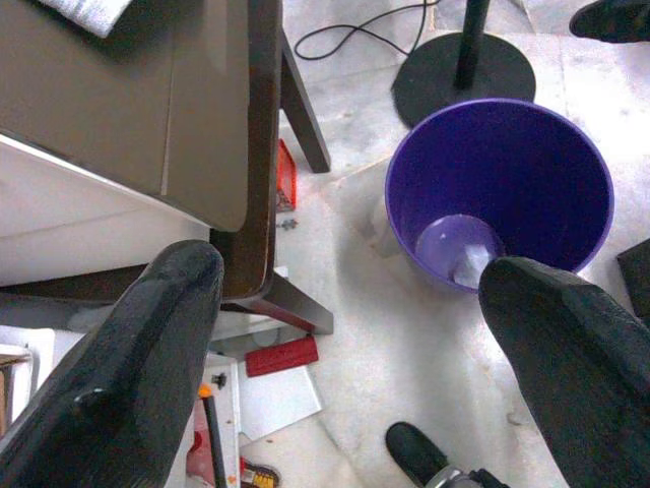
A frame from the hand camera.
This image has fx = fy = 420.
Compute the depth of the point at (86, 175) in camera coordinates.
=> 7.1 inches
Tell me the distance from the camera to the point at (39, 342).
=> 14.7 inches
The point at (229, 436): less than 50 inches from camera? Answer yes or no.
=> Yes
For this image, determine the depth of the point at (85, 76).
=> 7.0 inches
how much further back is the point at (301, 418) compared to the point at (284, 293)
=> 9.2 inches
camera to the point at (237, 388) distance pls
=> 29.3 inches
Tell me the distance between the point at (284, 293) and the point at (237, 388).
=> 13.4 inches
